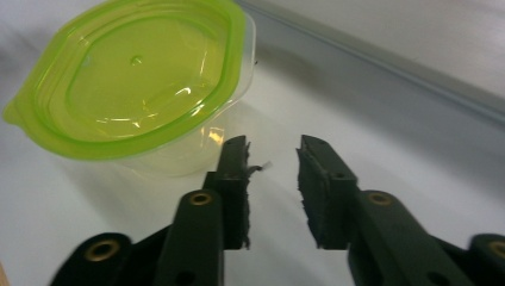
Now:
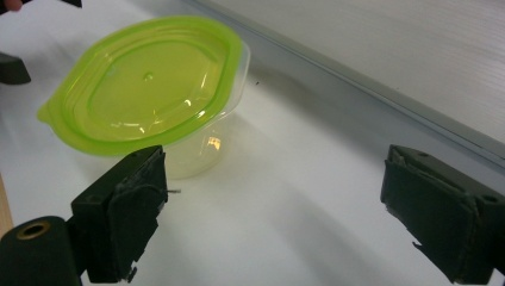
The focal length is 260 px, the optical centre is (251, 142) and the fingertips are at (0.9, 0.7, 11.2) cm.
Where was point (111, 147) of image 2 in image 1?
[100, 148]
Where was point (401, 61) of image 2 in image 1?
[416, 28]
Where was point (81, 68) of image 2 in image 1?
[51, 56]
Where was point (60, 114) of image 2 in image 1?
[32, 114]
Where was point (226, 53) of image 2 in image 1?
[228, 28]
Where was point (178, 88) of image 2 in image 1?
[173, 73]
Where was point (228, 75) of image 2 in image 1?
[234, 54]
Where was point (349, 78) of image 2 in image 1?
[359, 51]
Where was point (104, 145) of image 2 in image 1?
[91, 147]
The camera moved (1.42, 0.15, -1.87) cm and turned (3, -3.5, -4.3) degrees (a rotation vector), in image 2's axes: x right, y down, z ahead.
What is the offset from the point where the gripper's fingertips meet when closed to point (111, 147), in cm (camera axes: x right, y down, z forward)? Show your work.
Same point in image 1: (100, 148)
Lens distortion: small
Without the rotation = (100, 148) rotated by (-3, 3.5, 4.3) degrees = (120, 151)
Shift in x = 120 - 111 = 9 px, too small to triangulate
Estimated depth ≈ 12.1 cm
Right of the camera = (x - centre x) × depth / focal length = (111 - 251) × 12.1 / 260 = -6.5 cm
Down from the camera = (y - centre y) × depth / focal length = (147 - 142) × 12.1 / 260 = 0.2 cm
From the fingertips = (right, down, depth) - fingertips = (-6.5, 0.2, 12.1) - (0.9, 0.7, 11.2) = (-7.4, -0.5, 0.9) cm
Would closing now pinch that exact spot? no
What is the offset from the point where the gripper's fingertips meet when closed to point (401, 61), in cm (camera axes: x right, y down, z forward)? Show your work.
Same point in image 1: (416, 28)
Lens distortion: small
Without the rotation = (416, 28) rotated by (-3, 3.5, 4.3) degrees = (443, 53)
Shift in x = 443 - 401 = 42 px
Pixels from centre = 443 - 251 = 192 px
Depth = (focal length × move right - pixels from centre × move ahead) / shift = (260 × 1.42 - 192 × (-1.87)) / 42 = (369.2 - (-359.04)) / 42 = 728.24 / 42 = 17.3 cm
Right of the camera ≈ 10.1 cm
Down from the camera ≈ -5.5 cm
From the fingertips = (right, down, depth) - fingertips = (10.1, -5.5, 17.3) - (0.9, 0.7, 11.2) = (9.2, -6.2, 6.1) cm
Would closing now pinch that exact spot? no
